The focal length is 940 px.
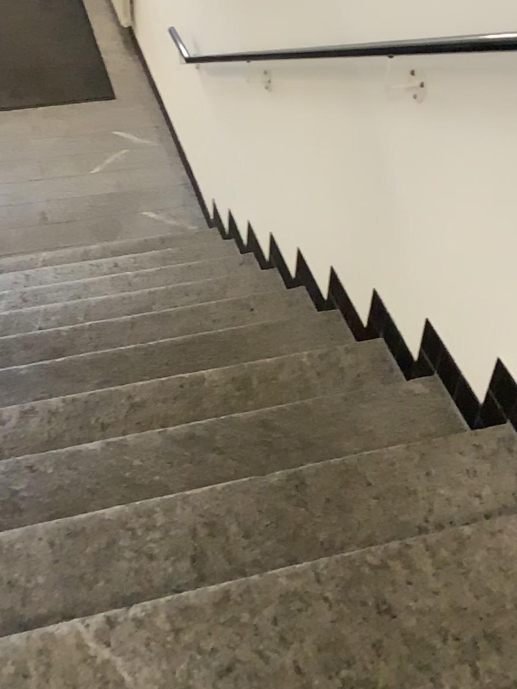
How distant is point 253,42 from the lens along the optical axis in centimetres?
346

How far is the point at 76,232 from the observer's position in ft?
14.8

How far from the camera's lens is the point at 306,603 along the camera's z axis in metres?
1.51

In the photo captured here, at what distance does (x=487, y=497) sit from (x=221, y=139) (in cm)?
274

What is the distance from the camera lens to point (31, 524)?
1.87 meters

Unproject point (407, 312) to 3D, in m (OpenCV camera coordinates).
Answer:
(0.40, -0.09, 2.52)

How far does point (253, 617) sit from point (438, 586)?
0.30 metres

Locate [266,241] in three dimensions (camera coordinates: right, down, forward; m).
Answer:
(0.03, -0.41, 3.73)

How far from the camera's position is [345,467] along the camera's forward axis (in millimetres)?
1953

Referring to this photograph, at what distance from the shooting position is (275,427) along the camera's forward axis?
222cm

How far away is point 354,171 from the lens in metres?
2.72

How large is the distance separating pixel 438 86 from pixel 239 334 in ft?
3.61

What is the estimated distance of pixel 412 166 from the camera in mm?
2308

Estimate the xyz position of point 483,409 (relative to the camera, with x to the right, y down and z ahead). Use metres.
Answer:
(0.50, 0.14, 2.11)

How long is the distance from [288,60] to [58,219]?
1.93 meters

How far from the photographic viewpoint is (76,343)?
2966 mm

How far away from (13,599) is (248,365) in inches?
44.3
